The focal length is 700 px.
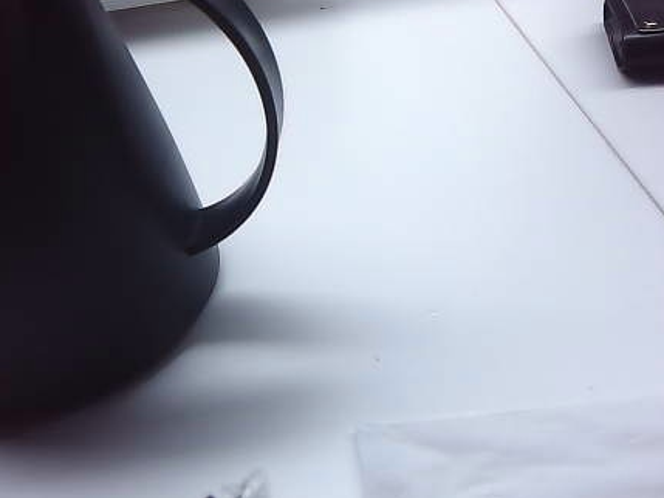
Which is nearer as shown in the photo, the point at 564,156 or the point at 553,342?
the point at 553,342

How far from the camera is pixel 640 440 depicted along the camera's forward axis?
0.229m

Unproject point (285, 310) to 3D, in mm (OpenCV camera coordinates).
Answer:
(-19, 25, 289)

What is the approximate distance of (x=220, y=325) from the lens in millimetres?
286

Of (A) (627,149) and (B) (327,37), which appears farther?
(B) (327,37)

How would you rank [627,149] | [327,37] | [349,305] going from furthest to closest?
[327,37] > [627,149] > [349,305]

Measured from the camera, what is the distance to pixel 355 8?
1.729 feet

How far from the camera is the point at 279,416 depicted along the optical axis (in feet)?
0.816

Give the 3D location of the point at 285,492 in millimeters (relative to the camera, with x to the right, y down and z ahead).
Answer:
(-15, 78, 226)

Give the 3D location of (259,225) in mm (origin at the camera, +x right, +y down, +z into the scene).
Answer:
(-35, -11, 335)

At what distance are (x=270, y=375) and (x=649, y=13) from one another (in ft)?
0.997

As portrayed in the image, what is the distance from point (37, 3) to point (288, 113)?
0.740 ft

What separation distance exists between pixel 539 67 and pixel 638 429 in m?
0.256

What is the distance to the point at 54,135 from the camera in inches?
8.37

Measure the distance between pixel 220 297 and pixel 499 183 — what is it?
144 mm

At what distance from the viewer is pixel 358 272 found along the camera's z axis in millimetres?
302

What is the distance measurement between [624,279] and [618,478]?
0.298 ft

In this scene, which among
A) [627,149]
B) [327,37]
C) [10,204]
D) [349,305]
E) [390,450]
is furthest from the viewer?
[327,37]

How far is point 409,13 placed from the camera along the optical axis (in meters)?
0.508

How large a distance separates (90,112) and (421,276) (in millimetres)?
148

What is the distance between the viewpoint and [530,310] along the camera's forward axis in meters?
0.276

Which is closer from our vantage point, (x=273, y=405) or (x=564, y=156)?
(x=273, y=405)

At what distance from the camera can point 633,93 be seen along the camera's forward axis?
0.391m
